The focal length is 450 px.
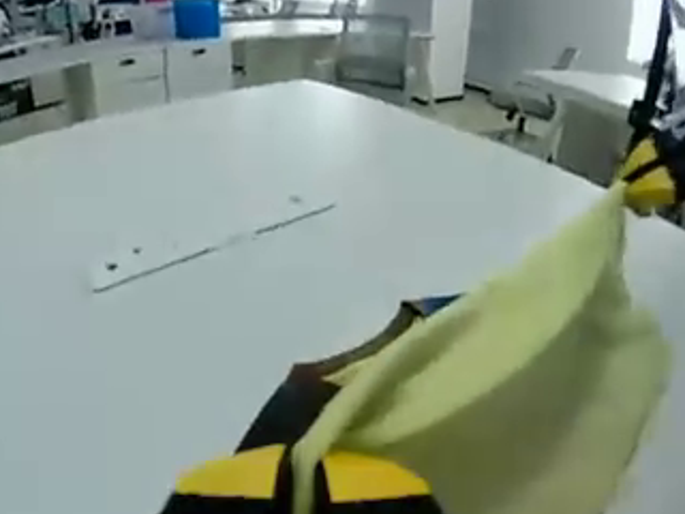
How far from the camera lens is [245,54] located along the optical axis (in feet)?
9.662

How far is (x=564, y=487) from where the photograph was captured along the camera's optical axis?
227 mm

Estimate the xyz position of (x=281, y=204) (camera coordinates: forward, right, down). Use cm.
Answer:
(53.5, -7.2, -6.3)

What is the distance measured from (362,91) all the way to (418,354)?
111.27 inches

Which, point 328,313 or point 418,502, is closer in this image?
point 418,502

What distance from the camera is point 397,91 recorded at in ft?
8.820

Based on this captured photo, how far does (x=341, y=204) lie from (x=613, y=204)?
0.333 m

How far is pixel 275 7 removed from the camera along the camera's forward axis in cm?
514.7

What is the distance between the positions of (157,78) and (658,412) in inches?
95.27

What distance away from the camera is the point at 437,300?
0.396 m

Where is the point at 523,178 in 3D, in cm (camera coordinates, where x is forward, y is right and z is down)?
(68.3, 29.4, -12.5)

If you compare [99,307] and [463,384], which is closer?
[463,384]

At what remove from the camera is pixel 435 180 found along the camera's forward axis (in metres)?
0.635

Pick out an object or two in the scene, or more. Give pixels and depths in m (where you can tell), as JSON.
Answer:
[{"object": "thin pale strip", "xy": [210, 245], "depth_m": 0.449}, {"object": "garment", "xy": [519, 380]}]

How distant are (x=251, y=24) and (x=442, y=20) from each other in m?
2.074

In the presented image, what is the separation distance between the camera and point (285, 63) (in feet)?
10.046

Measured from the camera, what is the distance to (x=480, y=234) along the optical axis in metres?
0.512

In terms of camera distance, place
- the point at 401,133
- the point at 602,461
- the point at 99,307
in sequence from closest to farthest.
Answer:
the point at 602,461, the point at 99,307, the point at 401,133
